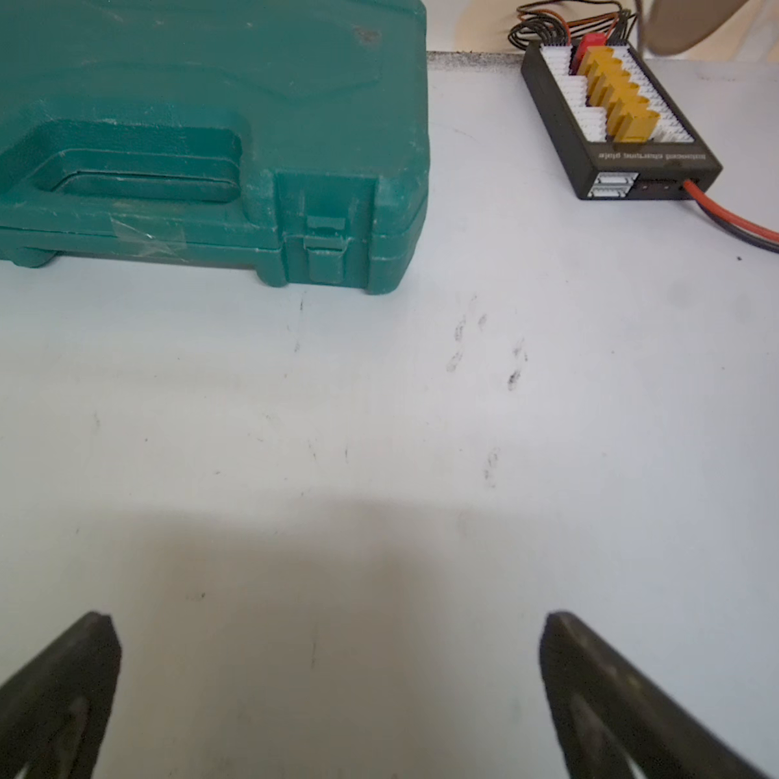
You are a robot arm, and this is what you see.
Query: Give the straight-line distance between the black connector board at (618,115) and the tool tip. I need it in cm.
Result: 28.2
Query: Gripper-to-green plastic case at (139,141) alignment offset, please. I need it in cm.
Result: left by 8.4 and up by 9.2
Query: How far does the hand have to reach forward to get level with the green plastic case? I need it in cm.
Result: 15.5
